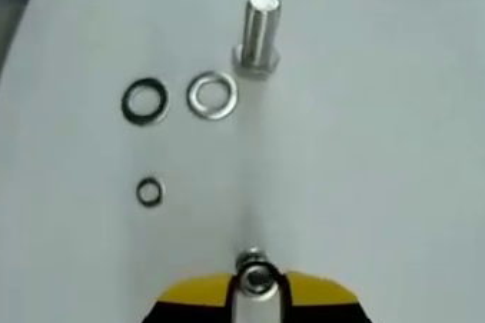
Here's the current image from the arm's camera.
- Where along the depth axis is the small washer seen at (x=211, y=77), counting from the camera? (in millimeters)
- Close to 206mm.
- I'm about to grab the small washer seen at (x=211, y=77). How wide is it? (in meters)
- It's about 0.033m across.
